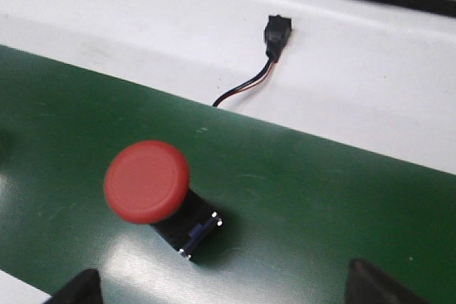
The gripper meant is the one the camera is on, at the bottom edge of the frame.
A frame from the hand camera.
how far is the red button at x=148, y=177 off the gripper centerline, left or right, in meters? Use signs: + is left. +0.032
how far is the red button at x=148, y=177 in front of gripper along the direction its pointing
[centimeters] 5.3
